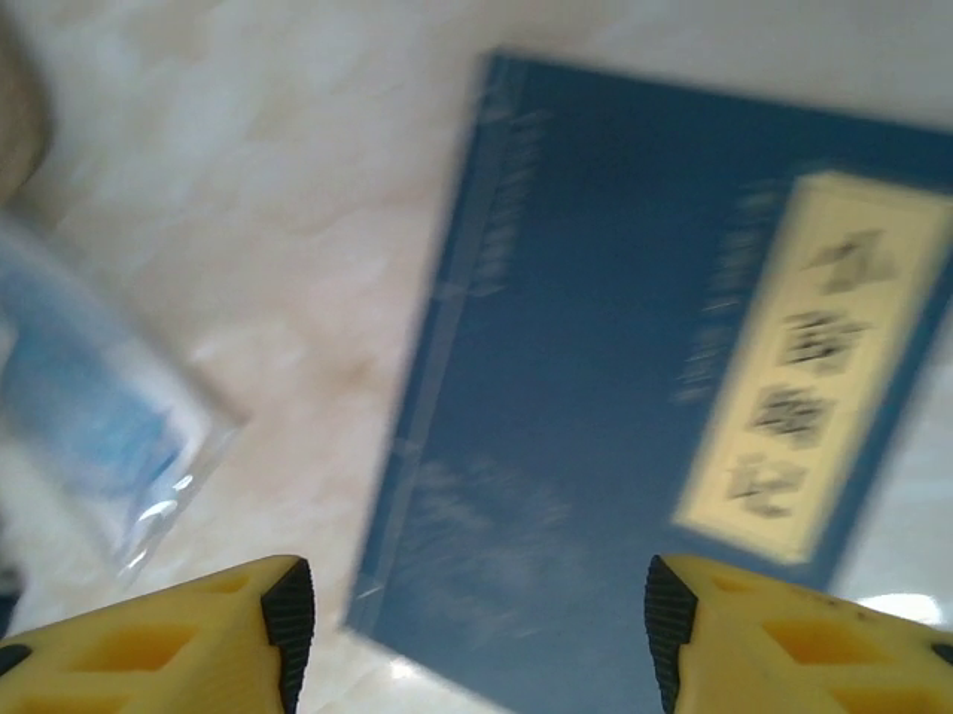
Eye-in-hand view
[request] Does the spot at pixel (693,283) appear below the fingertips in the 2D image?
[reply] No.
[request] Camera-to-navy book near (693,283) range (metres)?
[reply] About 0.146 m.
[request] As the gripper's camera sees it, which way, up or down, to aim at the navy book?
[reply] Up.
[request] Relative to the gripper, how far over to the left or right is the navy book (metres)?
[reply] 0.054 m to the right.
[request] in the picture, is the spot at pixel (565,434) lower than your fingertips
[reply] No.
